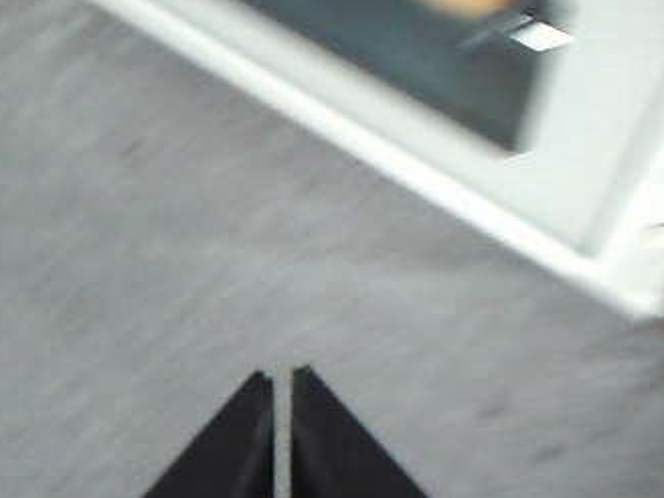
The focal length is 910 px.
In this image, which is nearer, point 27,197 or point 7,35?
point 27,197

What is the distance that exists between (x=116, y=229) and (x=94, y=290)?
0.029m

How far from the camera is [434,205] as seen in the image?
15.10 inches

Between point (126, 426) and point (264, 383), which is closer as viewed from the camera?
point (264, 383)

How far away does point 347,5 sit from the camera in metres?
0.408

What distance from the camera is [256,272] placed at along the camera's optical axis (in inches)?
14.68

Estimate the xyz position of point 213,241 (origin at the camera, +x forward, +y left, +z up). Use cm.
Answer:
(38.0, 4.9, 0.3)

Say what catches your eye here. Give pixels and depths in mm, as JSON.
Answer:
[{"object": "oven", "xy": [626, 164], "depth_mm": 270}]

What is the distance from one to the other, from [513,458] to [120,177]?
198 mm

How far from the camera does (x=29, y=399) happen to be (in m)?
0.352

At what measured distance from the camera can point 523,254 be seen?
373 mm

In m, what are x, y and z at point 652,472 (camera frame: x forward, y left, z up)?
(0.335, -0.112, -0.078)

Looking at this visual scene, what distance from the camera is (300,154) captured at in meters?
0.397

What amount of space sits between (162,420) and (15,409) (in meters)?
0.058

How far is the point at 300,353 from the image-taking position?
1.174 feet

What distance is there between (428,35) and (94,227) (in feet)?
0.547

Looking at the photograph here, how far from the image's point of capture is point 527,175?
31.0cm

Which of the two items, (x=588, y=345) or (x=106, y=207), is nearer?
(x=588, y=345)
